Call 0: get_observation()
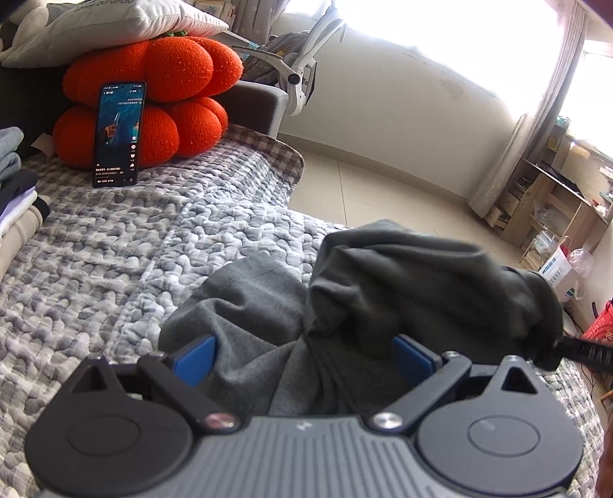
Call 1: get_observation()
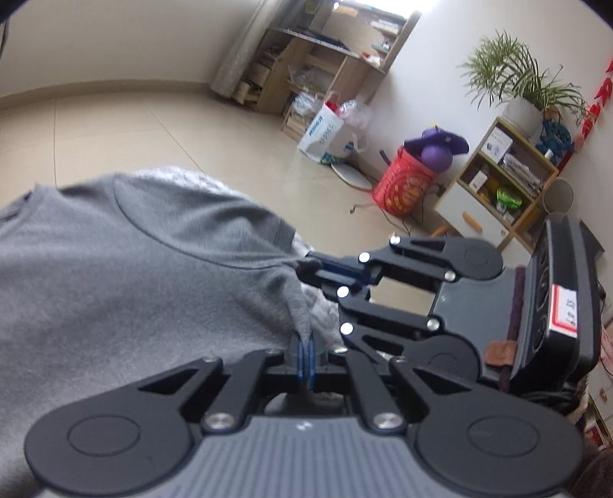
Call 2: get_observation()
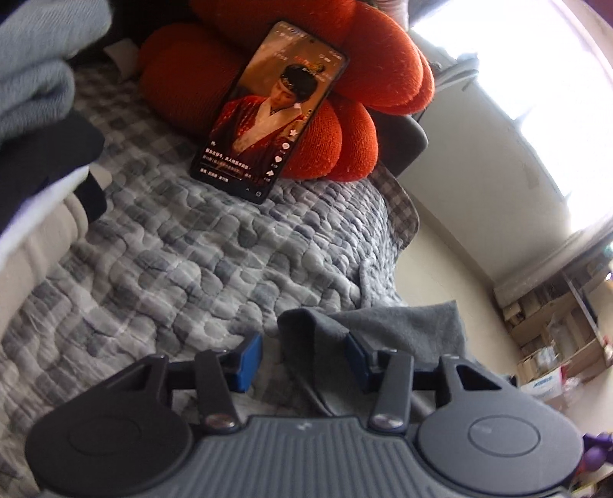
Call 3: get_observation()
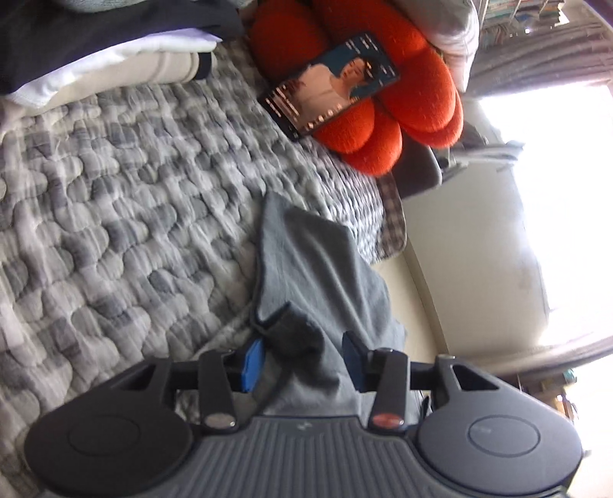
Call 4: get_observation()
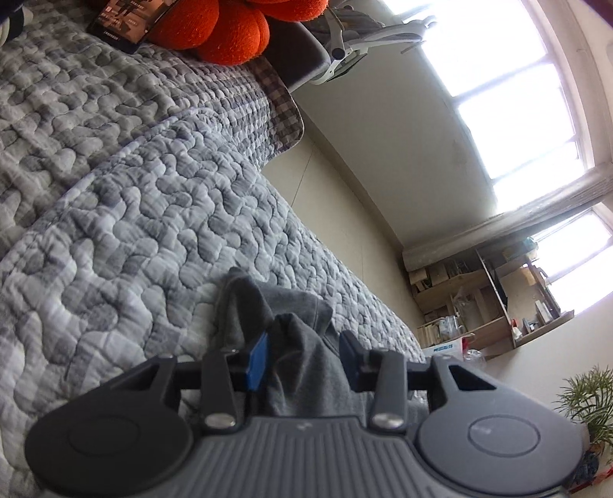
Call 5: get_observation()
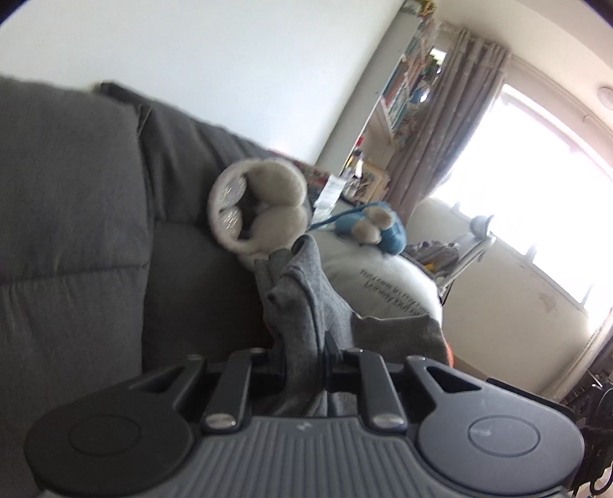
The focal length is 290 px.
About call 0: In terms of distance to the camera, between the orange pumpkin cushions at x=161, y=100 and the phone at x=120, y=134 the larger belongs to the orange pumpkin cushions.
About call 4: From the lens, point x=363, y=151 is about 205 cm away.
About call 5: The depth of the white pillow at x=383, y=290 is 43 cm.
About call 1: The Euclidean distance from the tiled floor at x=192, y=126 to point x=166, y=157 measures 42 cm.
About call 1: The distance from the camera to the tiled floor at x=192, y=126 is 135 cm.
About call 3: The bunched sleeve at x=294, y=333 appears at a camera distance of 16 cm.
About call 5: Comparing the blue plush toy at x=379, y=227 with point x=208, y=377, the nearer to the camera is point x=208, y=377.
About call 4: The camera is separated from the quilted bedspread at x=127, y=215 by 14 cm.
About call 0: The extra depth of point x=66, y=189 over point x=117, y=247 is 5 cm.
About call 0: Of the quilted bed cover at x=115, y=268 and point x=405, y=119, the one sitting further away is point x=405, y=119.
